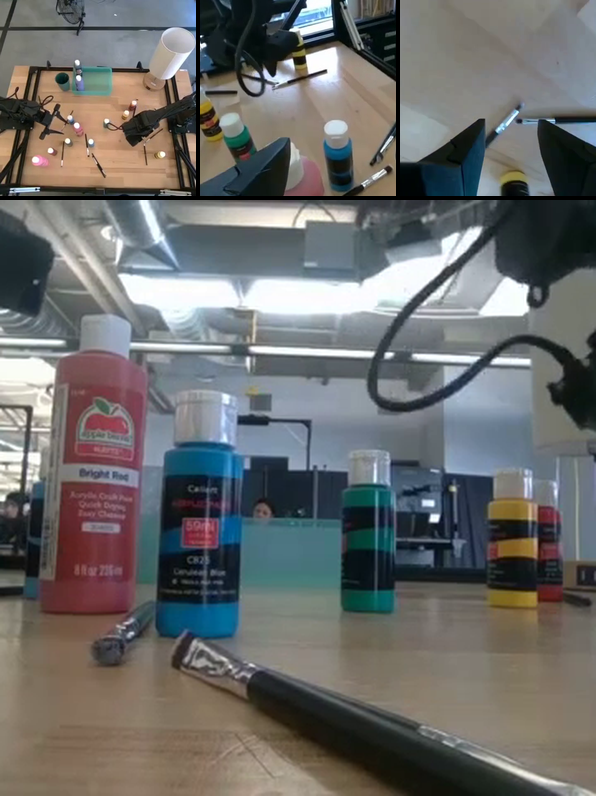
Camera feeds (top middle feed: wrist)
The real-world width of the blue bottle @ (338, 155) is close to 3.3cm.
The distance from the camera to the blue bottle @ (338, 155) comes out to 27.3cm.
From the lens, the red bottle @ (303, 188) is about 15.8cm away.
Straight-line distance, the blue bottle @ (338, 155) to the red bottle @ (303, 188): 11.9cm.
